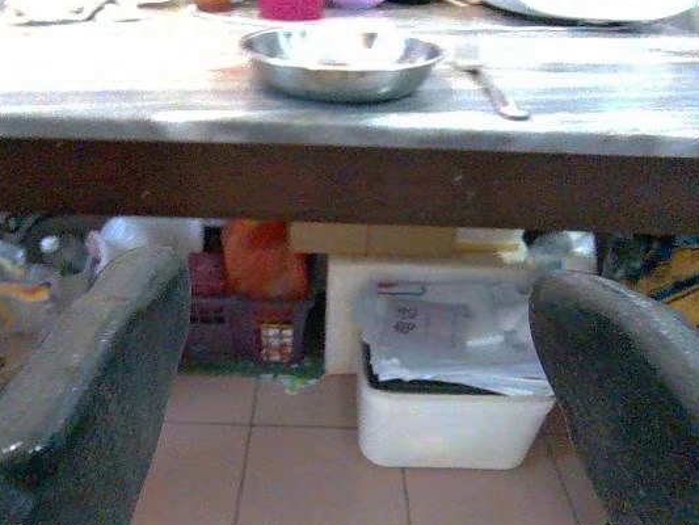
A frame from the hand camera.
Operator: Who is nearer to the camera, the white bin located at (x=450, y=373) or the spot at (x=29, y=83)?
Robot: the spot at (x=29, y=83)
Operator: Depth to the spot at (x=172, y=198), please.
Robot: approximately 41.1 cm
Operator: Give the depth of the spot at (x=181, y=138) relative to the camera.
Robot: approximately 35.6 cm
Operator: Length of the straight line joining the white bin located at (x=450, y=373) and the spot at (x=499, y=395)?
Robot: approximately 9.1 cm
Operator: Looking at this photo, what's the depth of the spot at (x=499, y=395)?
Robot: approximately 83.8 cm
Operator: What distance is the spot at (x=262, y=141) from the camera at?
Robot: approximately 35.9 cm
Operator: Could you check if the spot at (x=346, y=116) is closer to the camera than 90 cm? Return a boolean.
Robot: true
